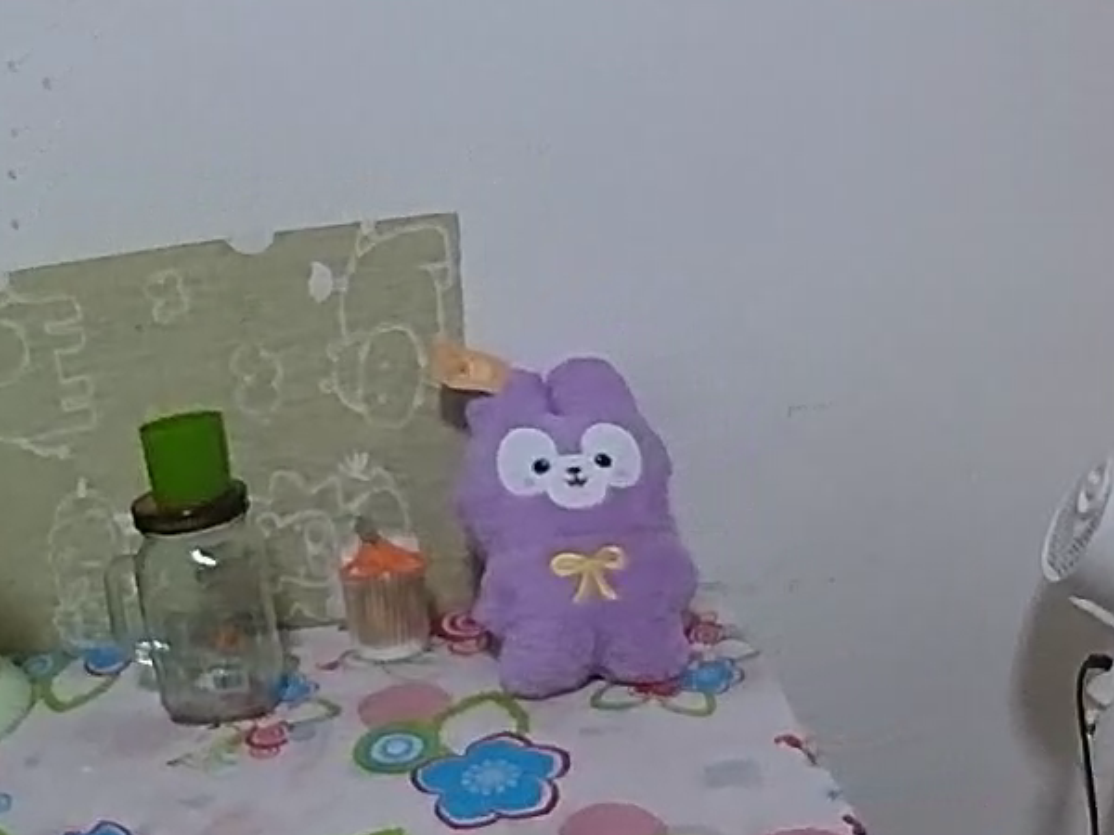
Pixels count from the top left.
Which side edge of the image, right or left, would the green cap located at (188, 453) reach if pushed sideways along the longest route out?
(1) right (2) left
=> (1)
Would a gripper moving from the purple plush toy to the green cap located at (188, 453) need to go leftward in the frame?
(1) no (2) yes
=> (2)
